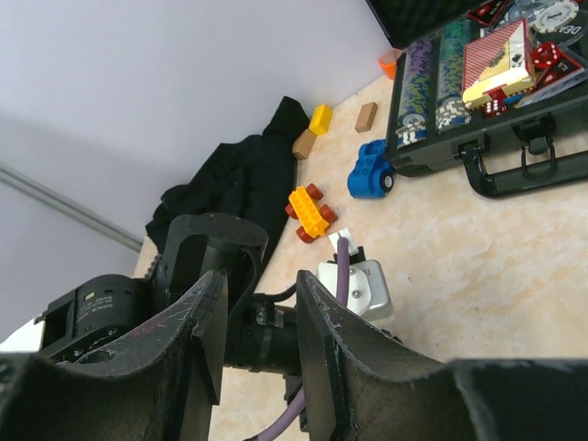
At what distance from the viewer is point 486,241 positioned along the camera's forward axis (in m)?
0.42

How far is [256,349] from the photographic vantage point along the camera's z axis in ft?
1.01

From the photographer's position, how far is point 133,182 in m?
0.92

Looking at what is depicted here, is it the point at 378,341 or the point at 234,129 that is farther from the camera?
the point at 234,129

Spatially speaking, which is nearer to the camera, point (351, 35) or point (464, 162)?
point (464, 162)

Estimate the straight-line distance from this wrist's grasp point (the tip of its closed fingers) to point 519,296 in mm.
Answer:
320

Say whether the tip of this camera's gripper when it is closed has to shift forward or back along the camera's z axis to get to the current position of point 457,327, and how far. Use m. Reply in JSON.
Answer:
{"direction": "forward", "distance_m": 0.251}

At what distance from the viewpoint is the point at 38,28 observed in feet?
2.09

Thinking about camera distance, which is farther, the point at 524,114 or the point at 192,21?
the point at 192,21

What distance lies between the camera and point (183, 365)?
75 mm

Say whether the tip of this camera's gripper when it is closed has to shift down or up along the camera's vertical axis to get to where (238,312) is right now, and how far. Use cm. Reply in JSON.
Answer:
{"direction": "down", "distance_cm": 4.8}

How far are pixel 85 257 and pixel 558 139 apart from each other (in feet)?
3.27

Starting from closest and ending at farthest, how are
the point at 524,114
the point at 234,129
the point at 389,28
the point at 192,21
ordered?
the point at 524,114, the point at 389,28, the point at 192,21, the point at 234,129

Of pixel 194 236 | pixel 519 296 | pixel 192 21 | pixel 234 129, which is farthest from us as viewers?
pixel 234 129

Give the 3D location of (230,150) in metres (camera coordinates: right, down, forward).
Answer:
(-0.134, -0.146, 0.824)

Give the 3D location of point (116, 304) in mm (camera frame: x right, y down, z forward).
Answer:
(-126, 59, 272)

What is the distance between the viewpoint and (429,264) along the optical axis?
1.493ft

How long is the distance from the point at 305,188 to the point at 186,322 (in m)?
0.56

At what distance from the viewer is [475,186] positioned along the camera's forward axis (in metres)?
0.44

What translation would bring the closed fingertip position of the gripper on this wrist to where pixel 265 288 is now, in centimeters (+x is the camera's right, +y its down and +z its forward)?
(-3.3, 8.5, 47.7)

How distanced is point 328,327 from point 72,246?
3.435 ft

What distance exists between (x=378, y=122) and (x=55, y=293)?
805 millimetres

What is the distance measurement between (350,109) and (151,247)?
61.1cm

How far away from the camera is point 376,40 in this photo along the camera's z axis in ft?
2.16

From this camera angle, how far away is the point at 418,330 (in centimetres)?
42.3

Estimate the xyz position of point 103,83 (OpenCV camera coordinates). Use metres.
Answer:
(-0.355, -0.256, 0.717)

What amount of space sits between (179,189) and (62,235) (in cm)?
36.4
